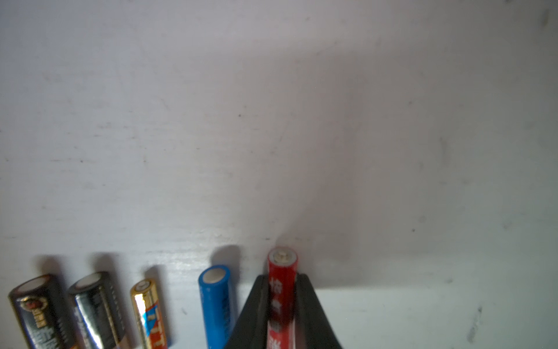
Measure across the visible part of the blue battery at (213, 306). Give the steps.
Actual size ≈ 1.2 cm
Edges: (202, 307), (230, 306)
Size in pixels = √((230 - 202)² + (307 - 306)²) = 28 px
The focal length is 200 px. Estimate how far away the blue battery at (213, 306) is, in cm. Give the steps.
Distance = focal length · actual size / size in pixels = 200 · 1.2 / 28 = 8.6 cm
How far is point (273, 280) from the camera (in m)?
0.083
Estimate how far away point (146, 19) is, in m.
0.071
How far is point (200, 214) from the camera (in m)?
0.087
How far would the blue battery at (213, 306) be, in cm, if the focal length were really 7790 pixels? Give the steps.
Distance = focal length · actual size / size in pixels = 7790 · 1.2 / 28 = 333.9 cm
